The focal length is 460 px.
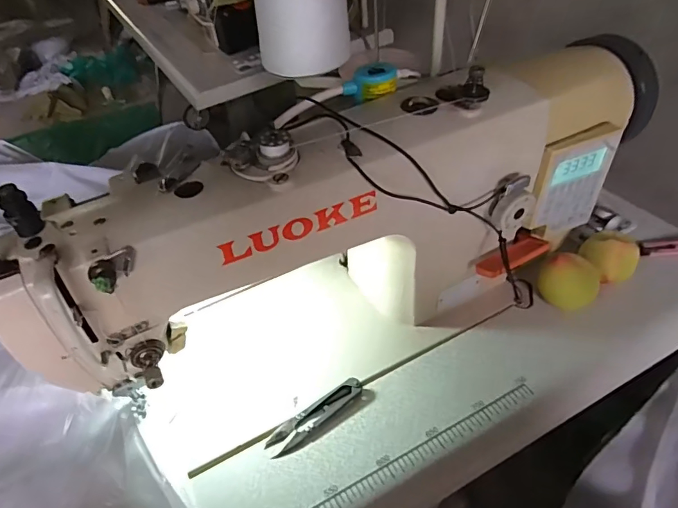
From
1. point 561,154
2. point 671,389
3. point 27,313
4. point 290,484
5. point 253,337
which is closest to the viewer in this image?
point 27,313

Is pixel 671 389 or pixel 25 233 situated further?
pixel 671 389

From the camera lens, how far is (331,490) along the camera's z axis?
0.382 m

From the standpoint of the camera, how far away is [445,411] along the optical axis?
43.1 centimetres

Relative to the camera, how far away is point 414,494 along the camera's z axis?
392 mm

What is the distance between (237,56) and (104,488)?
1.039 meters

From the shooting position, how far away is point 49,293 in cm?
25.0

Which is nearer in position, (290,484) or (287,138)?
(287,138)

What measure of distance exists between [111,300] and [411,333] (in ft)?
1.013

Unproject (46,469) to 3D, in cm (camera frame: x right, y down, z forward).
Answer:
(-26.0, 19.2, 38.5)

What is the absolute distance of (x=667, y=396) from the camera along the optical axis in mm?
632

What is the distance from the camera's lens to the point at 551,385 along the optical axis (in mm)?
449

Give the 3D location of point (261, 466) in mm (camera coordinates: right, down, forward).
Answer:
(-68, 186, 397)

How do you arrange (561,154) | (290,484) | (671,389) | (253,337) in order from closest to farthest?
(290,484), (561,154), (253,337), (671,389)

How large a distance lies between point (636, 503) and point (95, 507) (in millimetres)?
567

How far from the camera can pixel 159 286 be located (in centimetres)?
31.4

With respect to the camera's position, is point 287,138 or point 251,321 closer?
point 287,138

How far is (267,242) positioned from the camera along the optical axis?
332 mm

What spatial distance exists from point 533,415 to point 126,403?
386 mm

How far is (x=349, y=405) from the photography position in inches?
17.05

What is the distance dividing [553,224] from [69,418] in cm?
50.4

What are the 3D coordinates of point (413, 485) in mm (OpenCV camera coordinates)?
(61, 193, 391)

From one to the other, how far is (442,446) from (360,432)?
0.070 m
